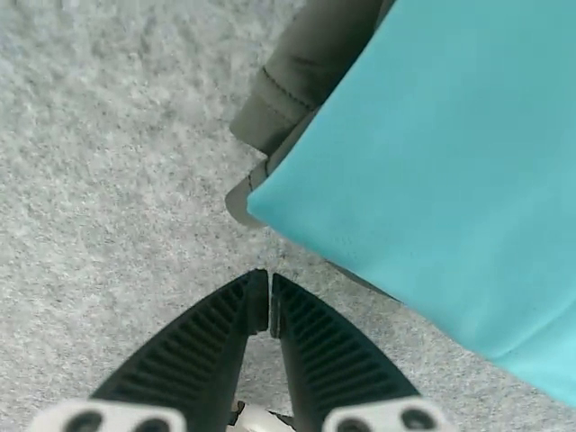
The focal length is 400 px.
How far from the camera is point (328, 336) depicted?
4.01 inches

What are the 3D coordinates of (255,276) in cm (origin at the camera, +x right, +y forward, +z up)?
(-1.3, 13.1, -1.9)

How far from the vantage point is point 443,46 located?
92 millimetres

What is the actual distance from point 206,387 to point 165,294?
14.2cm

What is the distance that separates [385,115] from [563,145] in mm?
46

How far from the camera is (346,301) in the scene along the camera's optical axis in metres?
0.213

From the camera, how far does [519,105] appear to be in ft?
0.320

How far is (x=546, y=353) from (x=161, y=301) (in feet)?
0.583

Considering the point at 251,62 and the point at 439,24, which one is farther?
the point at 251,62

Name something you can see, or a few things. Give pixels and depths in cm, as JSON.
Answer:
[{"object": "olive-grey shirt", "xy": [306, 63], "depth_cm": 12.2}, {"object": "teal shirt", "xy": [431, 162], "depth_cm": 10.5}]

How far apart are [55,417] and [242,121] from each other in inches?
3.96

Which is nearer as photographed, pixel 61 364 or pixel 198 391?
pixel 198 391

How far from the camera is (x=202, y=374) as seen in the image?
89 mm

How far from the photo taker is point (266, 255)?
19.9 cm

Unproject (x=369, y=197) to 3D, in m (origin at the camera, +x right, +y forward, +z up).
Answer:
(0.020, 0.110, 0.005)

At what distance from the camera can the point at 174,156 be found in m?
0.172

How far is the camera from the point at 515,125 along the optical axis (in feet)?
0.328

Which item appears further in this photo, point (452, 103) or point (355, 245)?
point (355, 245)
